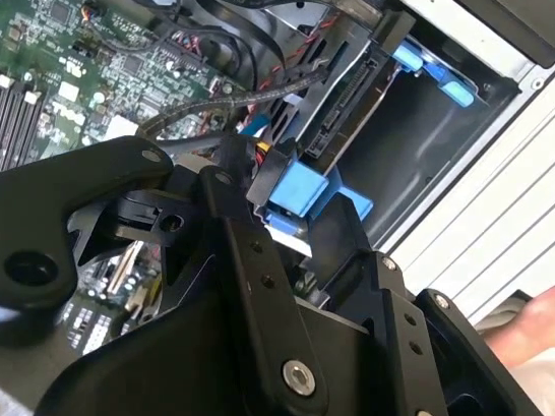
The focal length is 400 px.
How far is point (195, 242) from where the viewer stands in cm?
11.4

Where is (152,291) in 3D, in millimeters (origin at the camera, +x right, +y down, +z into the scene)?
(-125, 84, 405)

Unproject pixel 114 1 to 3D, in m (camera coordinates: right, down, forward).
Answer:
(-0.121, -0.153, 0.291)

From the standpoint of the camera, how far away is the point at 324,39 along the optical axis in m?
0.225

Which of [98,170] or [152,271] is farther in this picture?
[152,271]

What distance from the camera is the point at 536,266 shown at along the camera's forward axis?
449mm

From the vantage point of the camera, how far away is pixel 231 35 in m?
0.298

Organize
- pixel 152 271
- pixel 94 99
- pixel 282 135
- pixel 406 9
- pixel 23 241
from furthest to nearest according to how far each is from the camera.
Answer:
pixel 152 271 > pixel 94 99 > pixel 282 135 > pixel 406 9 > pixel 23 241

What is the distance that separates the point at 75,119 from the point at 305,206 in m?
0.223

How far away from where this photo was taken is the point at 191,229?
0.112 meters

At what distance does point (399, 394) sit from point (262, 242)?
0.042 metres

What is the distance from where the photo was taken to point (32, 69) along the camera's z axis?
0.304m

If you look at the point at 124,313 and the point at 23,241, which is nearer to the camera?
the point at 23,241

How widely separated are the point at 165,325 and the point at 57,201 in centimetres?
3.2

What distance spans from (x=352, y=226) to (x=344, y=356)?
0.062 metres

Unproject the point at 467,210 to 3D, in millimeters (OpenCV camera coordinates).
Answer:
(189, 2, 402)

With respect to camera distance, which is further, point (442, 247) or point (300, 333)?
point (442, 247)

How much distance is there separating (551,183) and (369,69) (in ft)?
0.988

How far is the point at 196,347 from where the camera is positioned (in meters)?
0.071

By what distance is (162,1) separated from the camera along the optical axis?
293 millimetres

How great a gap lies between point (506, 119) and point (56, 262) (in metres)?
0.191

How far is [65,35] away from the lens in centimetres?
29.3

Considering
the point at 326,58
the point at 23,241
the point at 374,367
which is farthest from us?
the point at 326,58
